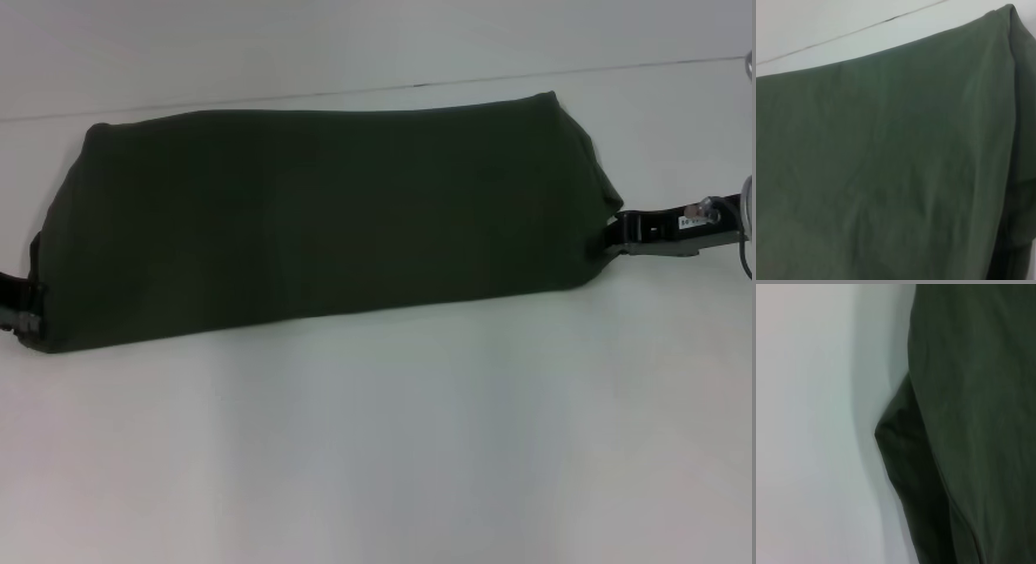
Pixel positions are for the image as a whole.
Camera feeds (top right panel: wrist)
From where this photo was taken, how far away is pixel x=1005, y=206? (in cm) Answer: 22.3 cm
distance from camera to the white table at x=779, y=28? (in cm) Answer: 46.9 cm
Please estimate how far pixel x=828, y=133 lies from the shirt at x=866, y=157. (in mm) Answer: 57 mm
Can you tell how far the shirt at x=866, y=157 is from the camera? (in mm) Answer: 297 mm
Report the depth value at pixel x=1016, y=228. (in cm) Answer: 21.6 cm
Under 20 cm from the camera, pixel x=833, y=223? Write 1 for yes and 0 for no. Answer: 0
